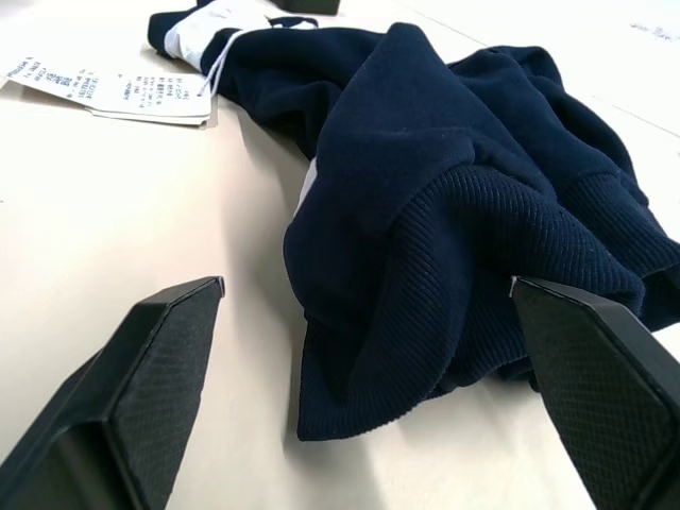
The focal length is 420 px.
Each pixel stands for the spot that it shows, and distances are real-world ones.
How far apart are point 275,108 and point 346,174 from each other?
4.62 inches

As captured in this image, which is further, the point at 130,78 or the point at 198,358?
the point at 130,78

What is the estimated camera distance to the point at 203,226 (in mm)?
178

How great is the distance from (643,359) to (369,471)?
9.0 cm

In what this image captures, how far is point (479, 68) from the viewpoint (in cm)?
19.8

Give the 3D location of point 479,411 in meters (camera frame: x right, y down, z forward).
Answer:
(0.052, 0.056, 0.148)

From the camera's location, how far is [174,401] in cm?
7.4

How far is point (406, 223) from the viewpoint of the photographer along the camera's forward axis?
10.4 cm

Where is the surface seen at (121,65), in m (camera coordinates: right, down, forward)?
(-0.132, -0.117, 0.257)

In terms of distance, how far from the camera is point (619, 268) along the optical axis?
0.107 meters

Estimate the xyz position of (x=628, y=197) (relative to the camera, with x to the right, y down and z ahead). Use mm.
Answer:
(96, -19, 135)

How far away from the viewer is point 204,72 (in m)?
0.254

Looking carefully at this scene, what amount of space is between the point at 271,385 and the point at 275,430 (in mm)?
15

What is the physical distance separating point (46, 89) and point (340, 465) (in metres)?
0.229

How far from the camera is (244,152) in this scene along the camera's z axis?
0.225 meters

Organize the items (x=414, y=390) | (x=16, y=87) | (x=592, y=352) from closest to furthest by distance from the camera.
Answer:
(x=592, y=352) < (x=414, y=390) < (x=16, y=87)

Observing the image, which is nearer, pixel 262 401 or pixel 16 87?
pixel 262 401

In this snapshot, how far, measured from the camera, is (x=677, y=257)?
0.396 feet

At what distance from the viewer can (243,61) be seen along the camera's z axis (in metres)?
0.238

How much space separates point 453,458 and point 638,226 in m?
0.092

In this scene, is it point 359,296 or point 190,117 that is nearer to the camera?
point 359,296

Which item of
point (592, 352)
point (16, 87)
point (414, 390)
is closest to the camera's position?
point (592, 352)

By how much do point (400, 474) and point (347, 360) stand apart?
0.136 feet
